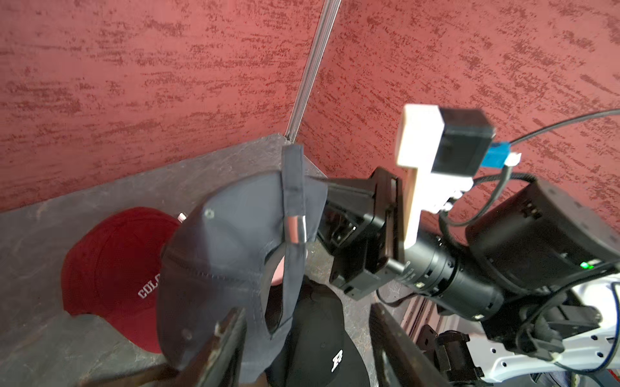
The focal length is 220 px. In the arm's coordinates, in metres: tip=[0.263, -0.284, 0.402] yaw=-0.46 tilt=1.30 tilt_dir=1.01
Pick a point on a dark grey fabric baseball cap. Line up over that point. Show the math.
Dark grey fabric baseball cap: at (255, 221)
Going straight down, the gripper lands at: (263, 364)
Gap right in the picture: about -0.029 m
Gap up in the picture: about 0.064 m
Picture right, in the arm's axes = (cos(yaw), sin(yaw)) = (cos(-0.46), sin(-0.46)) = (0.896, -0.444)
Picture up, in the arm's axes = (-sin(yaw), cos(yaw)) = (0.444, 0.896)
Move = gap right * picture right + gap up * picture up = -0.029 * (0.896, -0.444) + 0.064 * (0.444, 0.896) = (0.002, 0.070) m
Goal = tip + move = (0.263, -0.284) + (0.002, 0.070) = (0.265, -0.214) m
Distance to move = sqrt(0.002^2 + 0.070^2) = 0.070 m
Lined up before the move (within 0.02 m)? 0.070 >= 0.02, so no
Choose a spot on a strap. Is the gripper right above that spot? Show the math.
Strap: at (294, 196)
Going straight down, the gripper lands at: (263, 364)
Gap right in the picture: about -0.005 m (measured parallel to the ground, though from here the point appears right of the landing spot)
Gap up in the picture: about 0.084 m
Picture right, in the arm's axes = (cos(yaw), sin(yaw)) = (cos(-0.46), sin(-0.46)) = (0.896, -0.444)
Picture up, in the arm's axes = (-sin(yaw), cos(yaw)) = (0.444, 0.896)
Move = gap right * picture right + gap up * picture up = -0.005 * (0.896, -0.444) + 0.084 * (0.444, 0.896) = (0.033, 0.077) m
Goal = tip + move = (0.263, -0.284) + (0.033, 0.077) = (0.296, -0.207) m
Distance to move = sqrt(0.033^2 + 0.077^2) = 0.084 m
Lined up (within 0.02 m)? 0.084 >= 0.02, so no
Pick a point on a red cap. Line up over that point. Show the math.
Red cap: at (113, 263)
Going straight down, the gripper lands at: (263, 364)
Gap right in the picture: about -0.213 m
Gap up in the picture: about 0.134 m
Picture right, in the arm's axes = (cos(yaw), sin(yaw)) = (cos(-0.46), sin(-0.46)) = (0.896, -0.444)
Picture up, in the arm's axes = (-sin(yaw), cos(yaw)) = (0.444, 0.896)
Move = gap right * picture right + gap up * picture up = -0.213 * (0.896, -0.444) + 0.134 * (0.444, 0.896) = (-0.131, 0.215) m
Goal = tip + move = (0.263, -0.284) + (-0.131, 0.215) = (0.132, -0.069) m
Distance to move = sqrt((-0.131)^2 + 0.215^2) = 0.252 m
Lined up before the move (within 0.02 m)? 0.252 >= 0.02, so no
